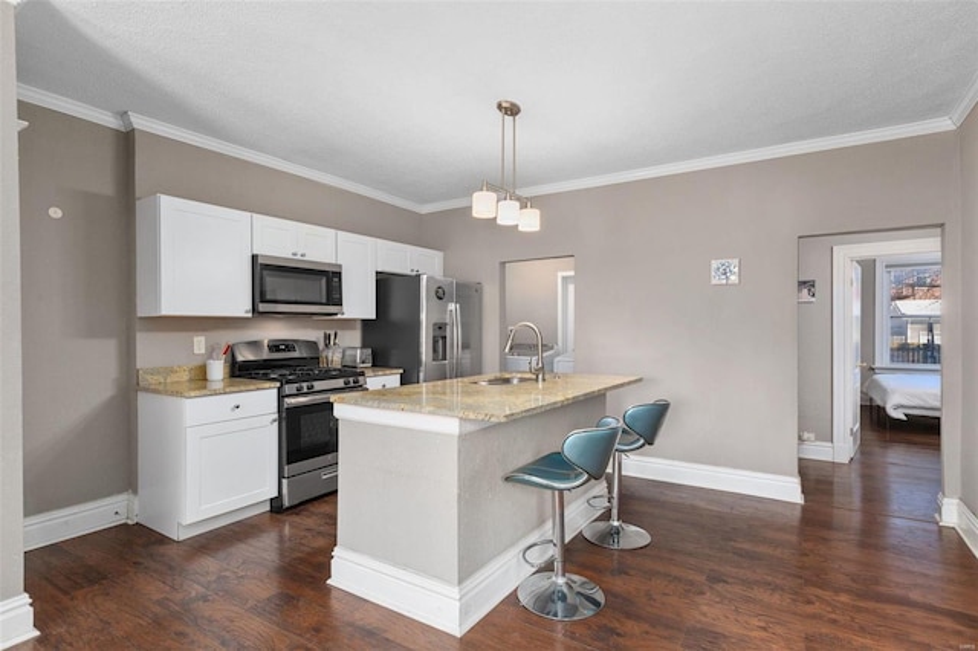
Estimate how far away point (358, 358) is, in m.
4.59
